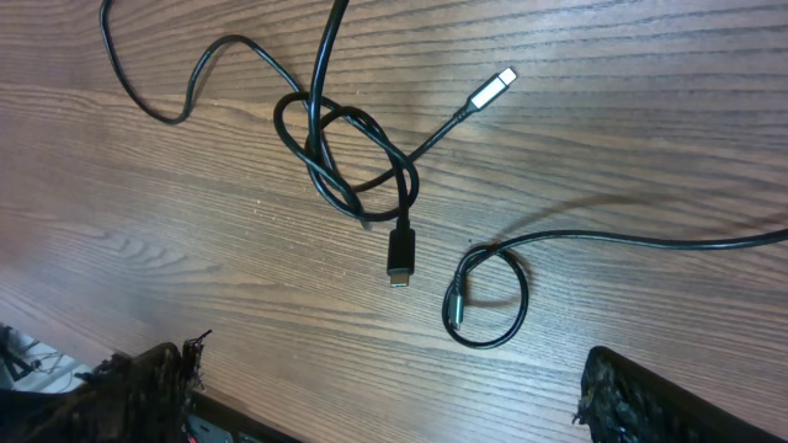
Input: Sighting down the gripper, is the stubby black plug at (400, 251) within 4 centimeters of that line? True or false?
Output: true
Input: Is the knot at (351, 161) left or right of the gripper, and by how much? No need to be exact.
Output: 3 centimeters left
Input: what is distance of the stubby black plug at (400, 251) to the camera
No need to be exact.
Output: 18 centimeters
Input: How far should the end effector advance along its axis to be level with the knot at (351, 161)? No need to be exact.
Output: 21 centimeters
